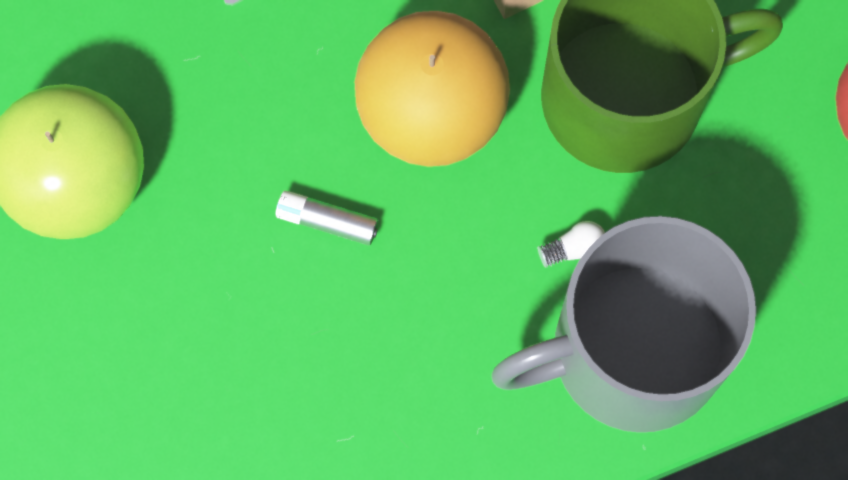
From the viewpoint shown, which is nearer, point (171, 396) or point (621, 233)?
point (621, 233)

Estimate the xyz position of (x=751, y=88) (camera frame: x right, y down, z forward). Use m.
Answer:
(0.169, -0.078, 0.982)

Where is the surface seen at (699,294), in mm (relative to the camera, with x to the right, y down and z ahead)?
(137, 27, 949)

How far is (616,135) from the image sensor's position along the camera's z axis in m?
0.913

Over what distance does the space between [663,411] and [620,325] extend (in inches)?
3.12

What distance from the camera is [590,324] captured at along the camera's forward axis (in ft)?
3.105

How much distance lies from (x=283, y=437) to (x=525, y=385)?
0.123 metres

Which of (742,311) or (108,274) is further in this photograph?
(108,274)

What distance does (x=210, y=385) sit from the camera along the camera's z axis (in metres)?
0.944

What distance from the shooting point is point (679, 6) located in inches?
37.00

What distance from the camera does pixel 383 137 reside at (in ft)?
3.047

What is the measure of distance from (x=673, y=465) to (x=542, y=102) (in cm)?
19.6

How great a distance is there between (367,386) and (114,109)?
7.24 inches

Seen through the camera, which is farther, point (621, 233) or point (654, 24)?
point (654, 24)

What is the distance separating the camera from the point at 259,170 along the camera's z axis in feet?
3.188

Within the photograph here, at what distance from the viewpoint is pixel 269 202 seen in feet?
3.173

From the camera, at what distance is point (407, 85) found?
0.910 metres
